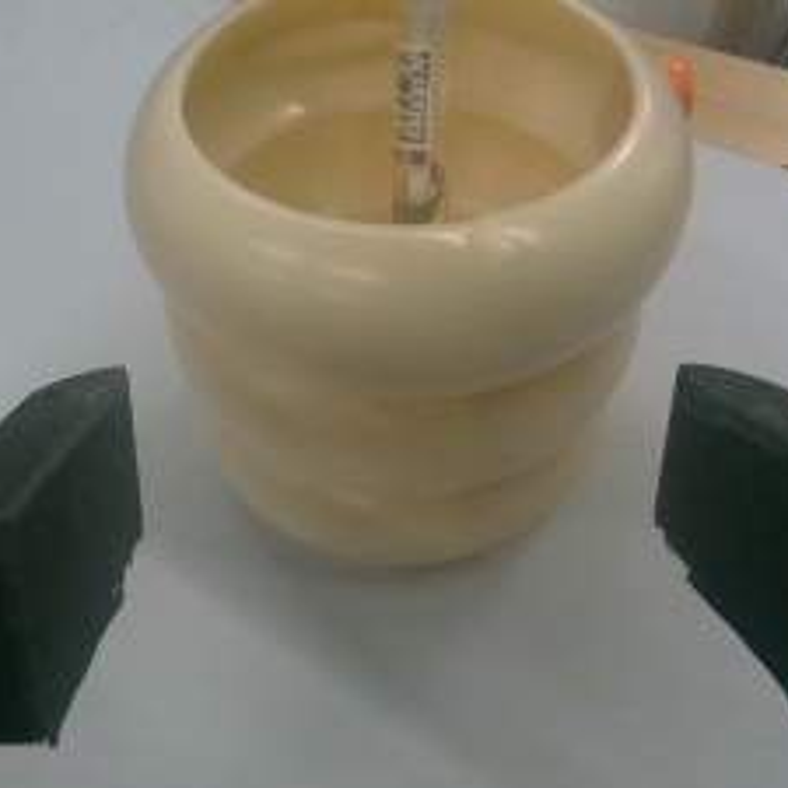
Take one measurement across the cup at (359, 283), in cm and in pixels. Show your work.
Actual span: about 8.2 cm
Edge pixels: (159, 283), (656, 283)
Apparent span = 656 - 159 = 497 px
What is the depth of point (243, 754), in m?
0.166
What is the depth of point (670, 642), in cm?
17.7
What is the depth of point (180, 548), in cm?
19.2
